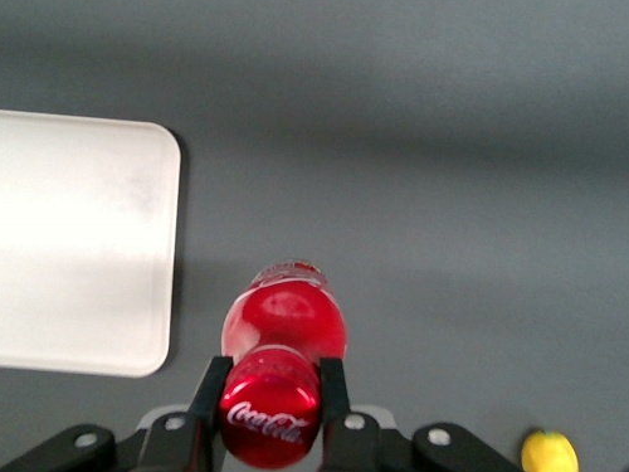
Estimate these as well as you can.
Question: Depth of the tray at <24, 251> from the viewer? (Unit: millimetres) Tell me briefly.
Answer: In camera coordinates, the tray at <24, 251> has a depth of 498 mm.

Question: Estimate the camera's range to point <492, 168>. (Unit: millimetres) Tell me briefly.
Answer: The camera is separated from point <492, 168> by 516 mm.

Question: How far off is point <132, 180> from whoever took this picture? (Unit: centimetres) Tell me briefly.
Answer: The range from the camera to point <132, 180> is 49.5 cm.

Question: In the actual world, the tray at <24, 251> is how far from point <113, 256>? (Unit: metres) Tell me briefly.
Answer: The estimated distance from point <113, 256> to the tray at <24, 251> is 0.094 m.

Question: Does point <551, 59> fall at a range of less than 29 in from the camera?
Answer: yes

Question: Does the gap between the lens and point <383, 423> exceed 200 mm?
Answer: no

